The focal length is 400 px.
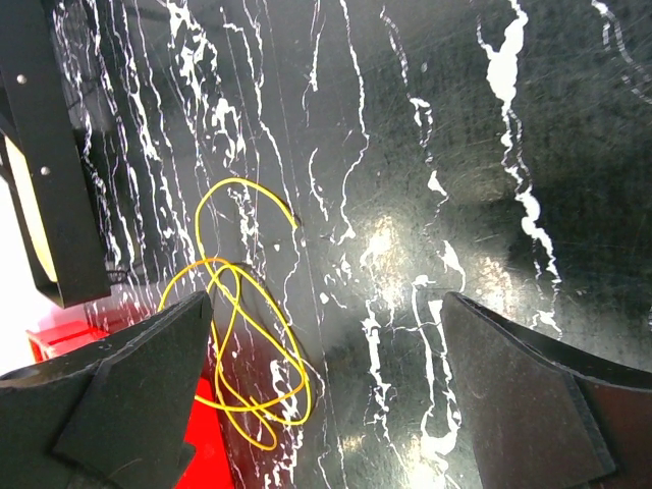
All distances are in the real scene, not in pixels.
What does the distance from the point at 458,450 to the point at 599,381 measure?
0.509ft

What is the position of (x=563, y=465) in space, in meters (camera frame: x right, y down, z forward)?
(0.043, 0.040, 0.072)

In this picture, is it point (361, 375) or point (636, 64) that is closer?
point (636, 64)

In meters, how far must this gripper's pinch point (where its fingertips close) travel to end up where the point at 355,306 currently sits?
0.080

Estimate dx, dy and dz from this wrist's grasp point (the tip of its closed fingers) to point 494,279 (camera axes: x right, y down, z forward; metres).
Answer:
(0.071, -0.006, 0.018)

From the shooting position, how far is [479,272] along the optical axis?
0.171 m

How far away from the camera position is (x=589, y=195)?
0.137m

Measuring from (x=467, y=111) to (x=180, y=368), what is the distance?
0.461ft

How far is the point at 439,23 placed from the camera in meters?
0.159

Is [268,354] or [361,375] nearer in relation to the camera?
[361,375]

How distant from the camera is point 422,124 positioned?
0.174 metres

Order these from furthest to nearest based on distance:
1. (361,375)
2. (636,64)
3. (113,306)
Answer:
(113,306) > (361,375) > (636,64)

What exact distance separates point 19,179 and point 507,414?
2.368ft

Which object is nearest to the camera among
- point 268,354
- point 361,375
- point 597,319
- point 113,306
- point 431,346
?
point 597,319

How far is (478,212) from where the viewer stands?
0.165m

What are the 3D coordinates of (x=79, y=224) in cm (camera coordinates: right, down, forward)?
(-28.0, -2.7, 44.3)

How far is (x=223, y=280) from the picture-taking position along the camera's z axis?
0.323 m

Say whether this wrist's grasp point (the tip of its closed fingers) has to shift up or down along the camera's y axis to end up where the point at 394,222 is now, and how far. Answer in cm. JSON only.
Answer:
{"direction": "up", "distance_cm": 3.2}

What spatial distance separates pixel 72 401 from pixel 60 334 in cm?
66.7

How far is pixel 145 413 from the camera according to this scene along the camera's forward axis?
0.312 ft

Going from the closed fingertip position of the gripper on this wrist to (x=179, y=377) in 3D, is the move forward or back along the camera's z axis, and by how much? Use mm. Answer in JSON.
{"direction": "back", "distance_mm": 33}

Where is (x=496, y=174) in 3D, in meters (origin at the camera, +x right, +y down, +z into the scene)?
(0.066, -0.029, 0.157)

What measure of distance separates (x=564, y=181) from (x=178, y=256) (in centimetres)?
32.2

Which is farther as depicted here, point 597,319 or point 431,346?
point 431,346

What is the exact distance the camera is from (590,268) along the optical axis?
0.464 feet

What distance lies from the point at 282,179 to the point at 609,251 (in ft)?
0.564

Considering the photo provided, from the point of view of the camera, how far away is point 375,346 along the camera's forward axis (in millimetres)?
222
